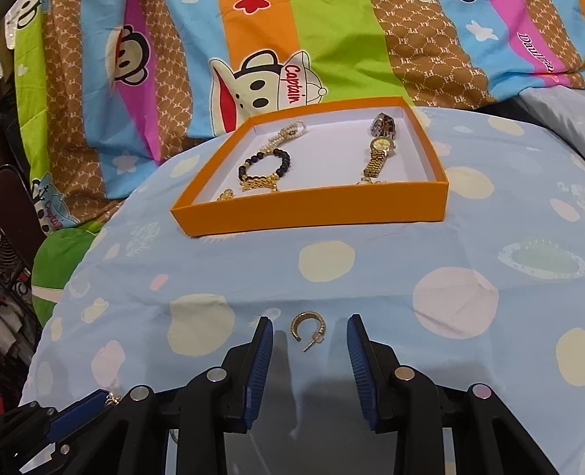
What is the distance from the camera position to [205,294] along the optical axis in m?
0.169

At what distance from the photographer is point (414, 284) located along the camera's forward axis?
0.424 feet

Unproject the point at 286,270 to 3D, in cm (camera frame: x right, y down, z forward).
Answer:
(-0.4, 2.1, 16.3)

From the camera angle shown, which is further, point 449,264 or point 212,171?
point 212,171

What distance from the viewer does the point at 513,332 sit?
0.089 metres

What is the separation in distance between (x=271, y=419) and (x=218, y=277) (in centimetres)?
10.4

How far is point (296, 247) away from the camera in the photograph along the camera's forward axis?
17.4 cm

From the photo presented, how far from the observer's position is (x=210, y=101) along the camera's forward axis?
1.469ft

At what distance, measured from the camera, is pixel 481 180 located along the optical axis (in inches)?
6.71

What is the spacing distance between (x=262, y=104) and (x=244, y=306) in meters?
0.373

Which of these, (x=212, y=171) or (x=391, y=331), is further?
(x=212, y=171)

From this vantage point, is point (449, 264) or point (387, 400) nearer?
point (387, 400)

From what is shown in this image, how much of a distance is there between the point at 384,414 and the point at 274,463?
67mm

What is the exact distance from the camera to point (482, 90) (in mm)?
273

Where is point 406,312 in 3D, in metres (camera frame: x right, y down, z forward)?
(0.057, 0.037, 0.119)

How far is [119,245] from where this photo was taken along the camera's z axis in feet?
0.881

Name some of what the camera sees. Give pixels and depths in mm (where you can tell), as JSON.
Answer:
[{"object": "black bead bracelet", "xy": [264, 166]}, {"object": "striped monkey-print quilt", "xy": [267, 39], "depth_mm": 383}, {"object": "gold watch", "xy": [379, 153], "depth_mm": 222}, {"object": "orange tray", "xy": [309, 217], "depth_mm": 178}, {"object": "gold hoop earring", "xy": [307, 327]}]

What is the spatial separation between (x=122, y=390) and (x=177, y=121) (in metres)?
0.512
